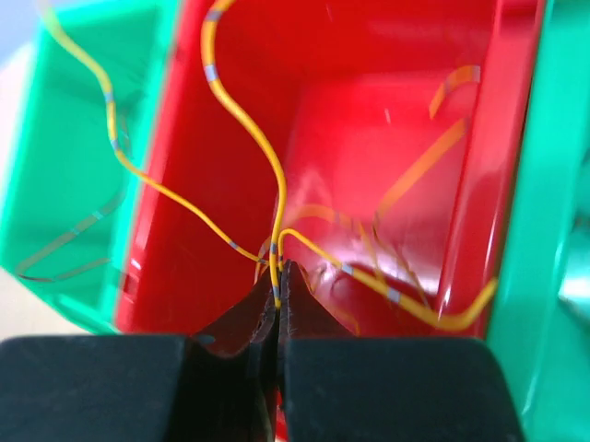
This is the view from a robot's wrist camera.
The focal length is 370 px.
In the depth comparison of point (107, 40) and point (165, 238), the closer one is point (165, 238).
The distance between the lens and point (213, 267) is 171 mm.
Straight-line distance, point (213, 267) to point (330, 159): 76 mm.
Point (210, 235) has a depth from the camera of 164 mm.
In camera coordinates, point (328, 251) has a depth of 170 mm.
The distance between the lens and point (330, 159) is 177 mm.
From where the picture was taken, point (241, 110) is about 160 mm away.
